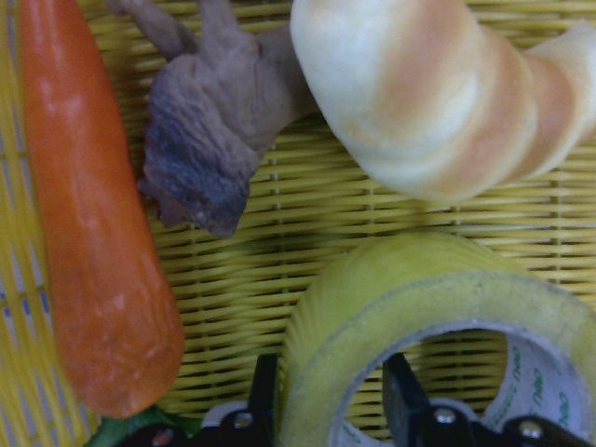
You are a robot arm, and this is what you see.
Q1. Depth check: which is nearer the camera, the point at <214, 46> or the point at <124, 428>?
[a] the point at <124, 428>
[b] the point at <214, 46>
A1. [b] the point at <214, 46>

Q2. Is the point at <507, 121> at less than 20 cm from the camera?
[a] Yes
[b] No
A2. [a] Yes

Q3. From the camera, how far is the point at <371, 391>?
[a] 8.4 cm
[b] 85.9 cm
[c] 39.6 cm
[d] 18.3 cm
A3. [d] 18.3 cm

